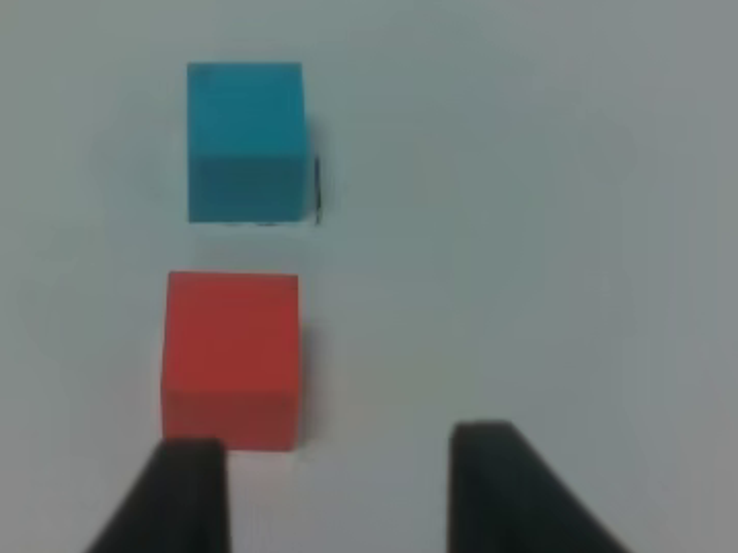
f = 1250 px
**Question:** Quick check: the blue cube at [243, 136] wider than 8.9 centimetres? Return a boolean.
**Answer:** False

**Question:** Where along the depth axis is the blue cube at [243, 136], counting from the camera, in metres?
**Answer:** 0.417 metres.

